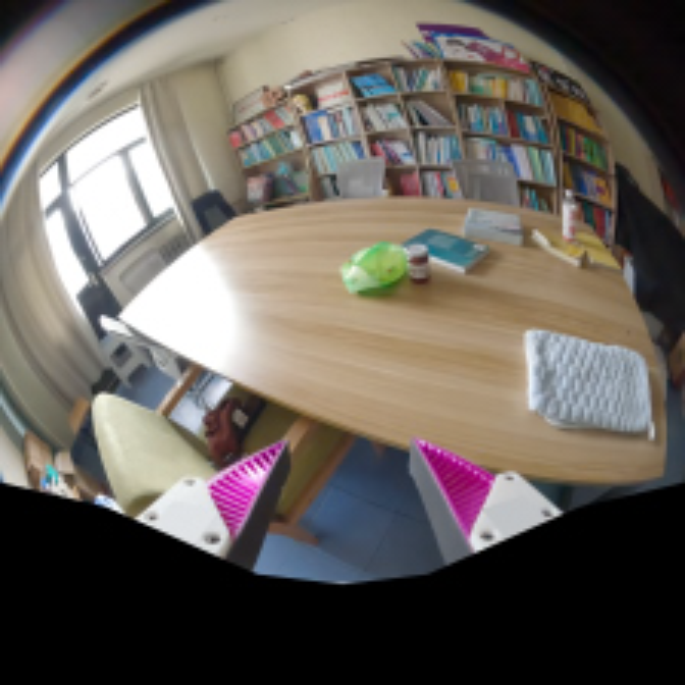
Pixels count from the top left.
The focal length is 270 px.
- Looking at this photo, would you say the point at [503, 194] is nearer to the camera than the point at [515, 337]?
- No.
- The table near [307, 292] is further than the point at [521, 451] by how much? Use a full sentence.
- The additional distance from the camera to the table near [307, 292], beyond the point at [521, 451], is 0.444 m.
